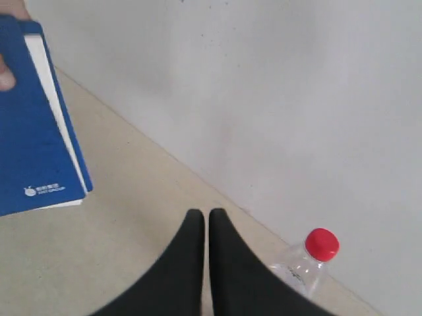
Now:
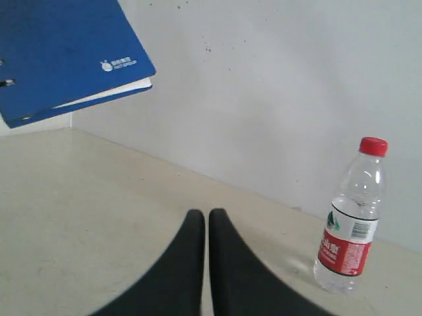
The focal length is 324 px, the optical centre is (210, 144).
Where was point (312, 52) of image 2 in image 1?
[303, 56]
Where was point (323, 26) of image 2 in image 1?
[326, 28]
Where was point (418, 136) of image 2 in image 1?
[391, 197]
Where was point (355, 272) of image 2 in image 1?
out of view
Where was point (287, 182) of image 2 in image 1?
[241, 184]
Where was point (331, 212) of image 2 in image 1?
hidden
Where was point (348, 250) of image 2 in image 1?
out of view
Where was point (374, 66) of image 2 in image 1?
[371, 103]
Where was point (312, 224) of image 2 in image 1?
[255, 236]
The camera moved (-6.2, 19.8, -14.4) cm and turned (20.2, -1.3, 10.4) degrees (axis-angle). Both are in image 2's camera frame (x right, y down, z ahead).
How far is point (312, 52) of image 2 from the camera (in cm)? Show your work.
Match in image 1: (303, 56)
Lens distortion: small
Without the rotation = (303, 56) rotated by (-20.2, 1.3, -10.4) degrees = (300, 156)
Disparity in y = 156 - 52 = 104 px
Pixels from centre = 156 - 144 = 12 px
Depth = (focal length * move down - pixels from centre * move ahead) / disparity = (324 * 19.8 - 12 * (-14.4)) / 104 = (6415.2 - (-172.8)) / 104 = 6588 / 104 = 63.3 cm
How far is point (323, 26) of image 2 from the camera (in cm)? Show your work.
Match in image 1: (326, 28)
Lens distortion: small
Without the rotation = (326, 28) rotated by (-20.2, 1.3, -10.4) degrees = (315, 128)
Disparity in y = 128 - 26 = 102 px
Pixels from centre = 128 - 144 = -16 px
Depth = (focal length * move down - pixels from centre * move ahead) / disparity = (324 * 19.8 - (-16) * (-14.4)) / 102 = (6415.2 - 230.4) / 102 = 6184.8 / 102 = 60.6 cm
